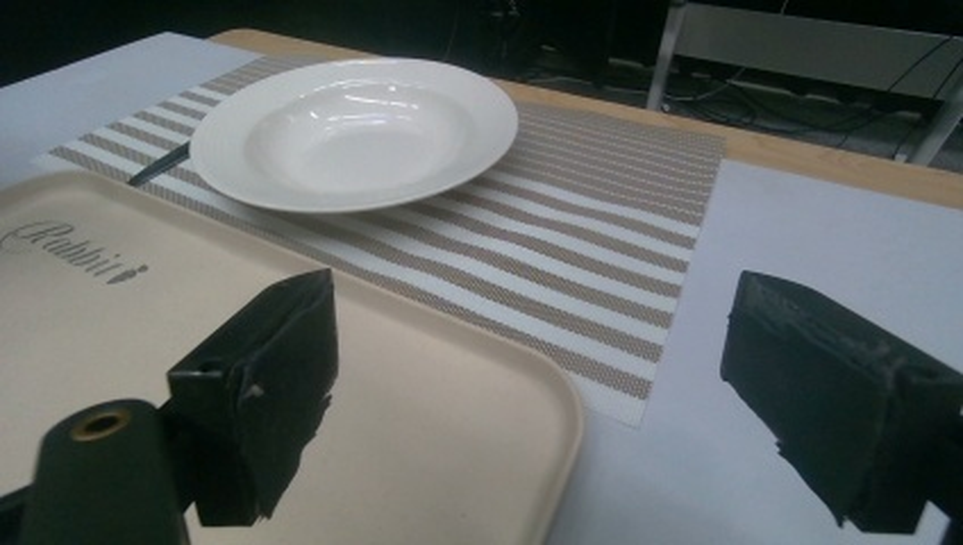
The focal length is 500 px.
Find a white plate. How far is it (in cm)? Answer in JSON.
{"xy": [355, 135], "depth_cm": 37.1}
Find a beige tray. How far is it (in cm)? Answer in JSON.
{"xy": [439, 457], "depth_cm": 19.4}
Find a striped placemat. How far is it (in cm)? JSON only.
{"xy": [543, 253], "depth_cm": 28.4}
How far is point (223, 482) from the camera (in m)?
0.066
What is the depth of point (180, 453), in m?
0.064
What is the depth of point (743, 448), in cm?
19.9
